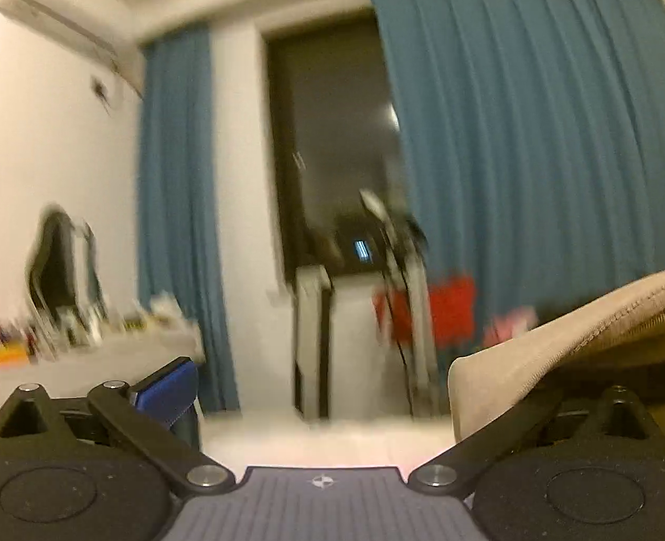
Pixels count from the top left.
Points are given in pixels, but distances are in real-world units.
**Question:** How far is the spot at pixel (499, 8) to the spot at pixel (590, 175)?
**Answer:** approximately 0.90 meters

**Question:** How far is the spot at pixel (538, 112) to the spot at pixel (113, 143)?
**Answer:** approximately 2.04 meters

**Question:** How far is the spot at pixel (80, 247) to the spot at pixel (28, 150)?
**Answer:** approximately 0.49 meters

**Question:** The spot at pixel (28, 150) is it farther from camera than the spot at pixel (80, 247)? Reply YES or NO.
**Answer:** NO

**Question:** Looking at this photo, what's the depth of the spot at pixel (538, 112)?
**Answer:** approximately 1.45 meters

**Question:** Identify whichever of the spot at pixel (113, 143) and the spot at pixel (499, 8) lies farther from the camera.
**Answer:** the spot at pixel (113, 143)

